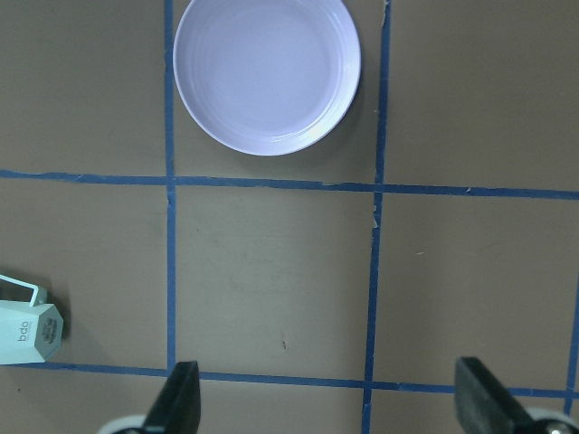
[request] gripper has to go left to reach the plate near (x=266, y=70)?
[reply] Yes.
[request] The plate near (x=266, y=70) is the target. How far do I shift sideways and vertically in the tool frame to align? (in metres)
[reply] Left by 0.04 m and up by 0.19 m.
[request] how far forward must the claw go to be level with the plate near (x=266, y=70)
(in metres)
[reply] 0.33 m.
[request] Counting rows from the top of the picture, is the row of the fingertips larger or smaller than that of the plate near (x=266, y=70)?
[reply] Larger.
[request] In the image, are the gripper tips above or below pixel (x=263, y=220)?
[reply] Below.
